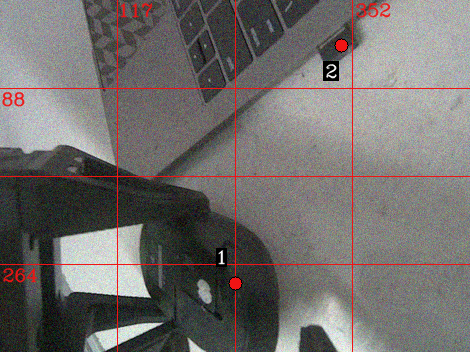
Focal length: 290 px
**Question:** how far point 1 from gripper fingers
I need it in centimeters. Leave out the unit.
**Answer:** 3

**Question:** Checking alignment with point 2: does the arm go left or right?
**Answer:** right

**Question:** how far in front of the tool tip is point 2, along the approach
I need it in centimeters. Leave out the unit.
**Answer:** 6

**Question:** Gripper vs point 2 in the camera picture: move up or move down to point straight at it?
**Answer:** up

